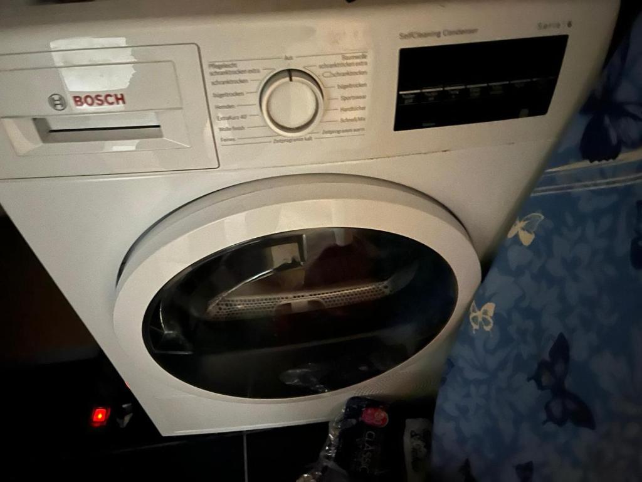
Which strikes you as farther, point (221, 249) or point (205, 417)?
point (205, 417)

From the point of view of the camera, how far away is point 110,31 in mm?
498

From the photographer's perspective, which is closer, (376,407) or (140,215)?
(140,215)

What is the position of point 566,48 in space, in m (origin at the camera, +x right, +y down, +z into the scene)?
(0.26, -0.20, 0.57)

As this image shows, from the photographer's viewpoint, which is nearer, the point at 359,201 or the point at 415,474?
the point at 359,201

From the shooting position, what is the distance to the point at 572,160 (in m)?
0.60

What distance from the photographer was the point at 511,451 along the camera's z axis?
2.60ft

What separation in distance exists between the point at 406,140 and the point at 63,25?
360mm

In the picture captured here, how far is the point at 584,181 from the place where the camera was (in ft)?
1.94

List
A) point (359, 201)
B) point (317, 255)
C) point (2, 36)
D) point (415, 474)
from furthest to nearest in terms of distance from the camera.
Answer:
point (415, 474) → point (317, 255) → point (359, 201) → point (2, 36)

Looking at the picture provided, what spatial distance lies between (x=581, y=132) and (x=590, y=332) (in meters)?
0.23

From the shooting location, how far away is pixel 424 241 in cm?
66

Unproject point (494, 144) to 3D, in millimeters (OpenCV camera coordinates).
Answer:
(203, -114, 634)

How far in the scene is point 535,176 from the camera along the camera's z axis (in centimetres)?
69

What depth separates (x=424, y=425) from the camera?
1.00 m

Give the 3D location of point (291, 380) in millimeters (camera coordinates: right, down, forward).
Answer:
(-51, 237, 925)

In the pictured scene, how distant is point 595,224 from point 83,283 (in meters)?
0.64

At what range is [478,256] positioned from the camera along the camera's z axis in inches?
29.8

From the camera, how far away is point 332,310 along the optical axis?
867 mm

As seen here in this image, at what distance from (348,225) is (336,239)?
7 centimetres

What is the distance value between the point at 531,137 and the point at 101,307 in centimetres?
61

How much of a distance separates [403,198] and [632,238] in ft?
0.80

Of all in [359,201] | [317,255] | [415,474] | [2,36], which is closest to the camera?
[2,36]
